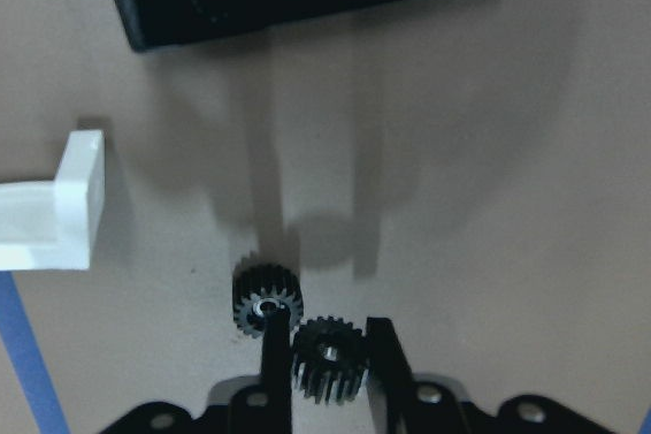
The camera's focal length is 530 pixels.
distance camera the small black bearing gear located at column 330, row 350
Options: 3.2 centimetres | 6.8 centimetres | 30.8 centimetres | 14.5 centimetres
14.5 centimetres
What's the end-effector-frame vertical offset between the gripper's line and the small black bearing gear located at column 330, row 350?
Up by 0.8 centimetres.
